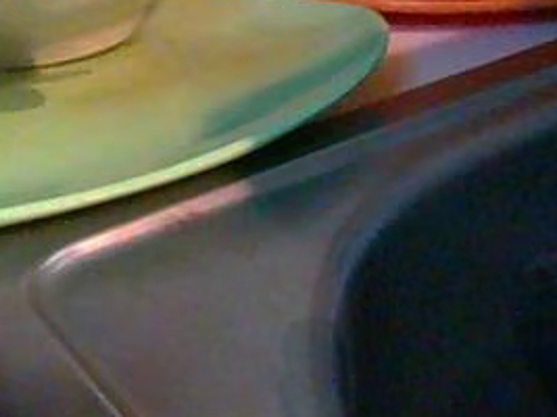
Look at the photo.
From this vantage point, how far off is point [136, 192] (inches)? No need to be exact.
8
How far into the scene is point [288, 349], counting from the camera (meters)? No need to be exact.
0.15
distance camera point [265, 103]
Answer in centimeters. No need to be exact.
22
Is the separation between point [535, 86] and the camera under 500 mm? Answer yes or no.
Yes
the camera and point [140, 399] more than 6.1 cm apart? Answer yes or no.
Yes
